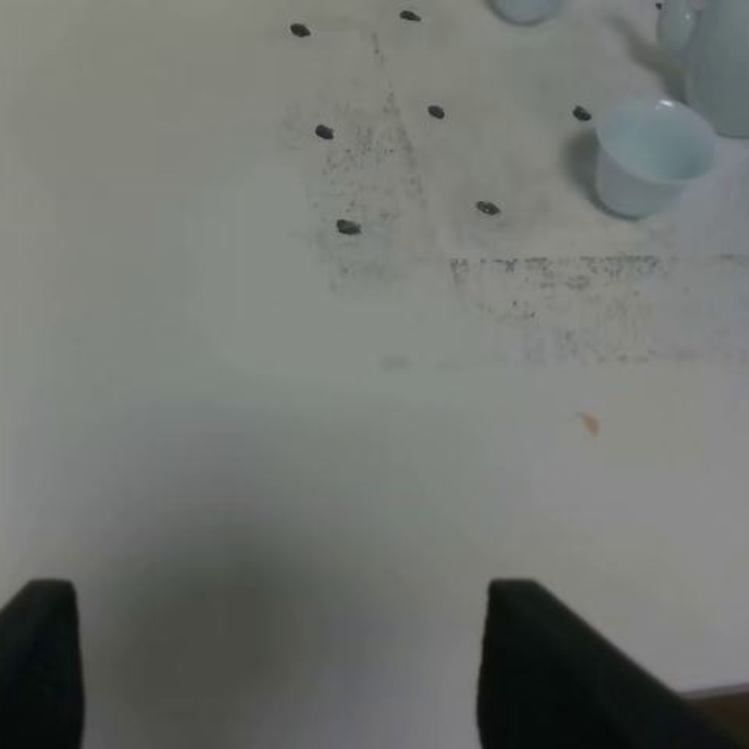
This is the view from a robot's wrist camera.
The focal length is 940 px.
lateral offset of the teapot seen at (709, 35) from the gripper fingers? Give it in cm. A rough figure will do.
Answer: My estimate is 21 cm right.
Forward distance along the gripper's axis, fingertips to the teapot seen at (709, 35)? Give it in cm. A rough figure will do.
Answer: The teapot seen at (709, 35) is 39 cm ahead.
